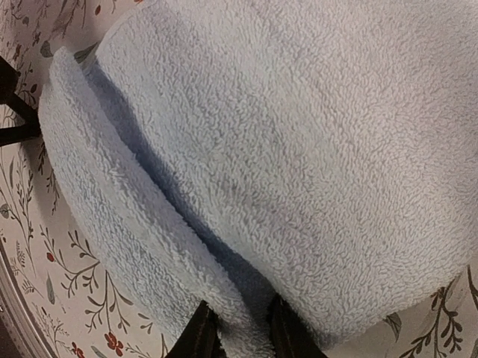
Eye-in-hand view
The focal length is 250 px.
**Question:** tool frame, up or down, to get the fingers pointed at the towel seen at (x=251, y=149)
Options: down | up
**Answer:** up

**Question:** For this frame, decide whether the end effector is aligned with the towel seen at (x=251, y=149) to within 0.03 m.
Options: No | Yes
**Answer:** No

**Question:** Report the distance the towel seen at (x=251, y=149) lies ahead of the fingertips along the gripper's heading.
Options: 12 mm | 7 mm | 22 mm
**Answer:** 22 mm

